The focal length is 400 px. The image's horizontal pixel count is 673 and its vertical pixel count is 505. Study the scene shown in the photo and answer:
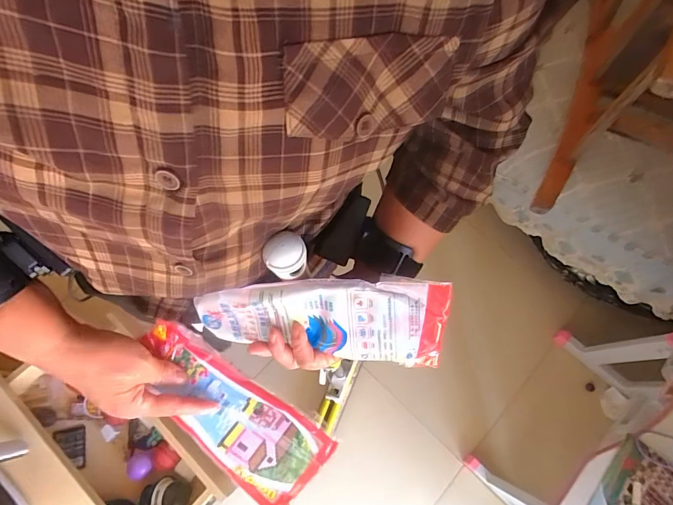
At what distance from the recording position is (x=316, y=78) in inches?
7.49

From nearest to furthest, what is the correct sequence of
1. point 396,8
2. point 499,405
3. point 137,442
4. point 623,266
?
point 396,8
point 137,442
point 623,266
point 499,405

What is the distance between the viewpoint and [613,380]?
4.189 ft

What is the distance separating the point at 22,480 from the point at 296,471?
63.6 cm

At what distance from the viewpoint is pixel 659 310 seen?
1060 millimetres

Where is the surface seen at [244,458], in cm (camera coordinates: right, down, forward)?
(-9.0, 20.1, 38.9)

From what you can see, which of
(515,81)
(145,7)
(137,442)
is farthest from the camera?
(137,442)

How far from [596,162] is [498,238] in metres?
0.791

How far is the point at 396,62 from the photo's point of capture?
206mm

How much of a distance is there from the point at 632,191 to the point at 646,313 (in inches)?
15.61

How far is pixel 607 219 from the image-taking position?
3.211 ft

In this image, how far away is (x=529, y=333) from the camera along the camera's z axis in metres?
1.541

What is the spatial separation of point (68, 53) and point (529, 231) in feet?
4.156

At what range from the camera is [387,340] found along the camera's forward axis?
0.338 metres

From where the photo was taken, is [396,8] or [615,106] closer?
[396,8]

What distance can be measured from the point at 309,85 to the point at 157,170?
86mm

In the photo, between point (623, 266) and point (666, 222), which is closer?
point (666, 222)

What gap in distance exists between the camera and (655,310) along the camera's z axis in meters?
1.075

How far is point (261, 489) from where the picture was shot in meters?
0.394

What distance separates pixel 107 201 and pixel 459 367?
4.361ft

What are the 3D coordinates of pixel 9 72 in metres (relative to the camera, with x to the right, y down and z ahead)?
(-0.130, -0.072, 0.158)

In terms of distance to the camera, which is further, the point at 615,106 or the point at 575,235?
the point at 575,235

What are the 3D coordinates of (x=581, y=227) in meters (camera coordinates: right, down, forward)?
(0.630, -0.064, 1.021)
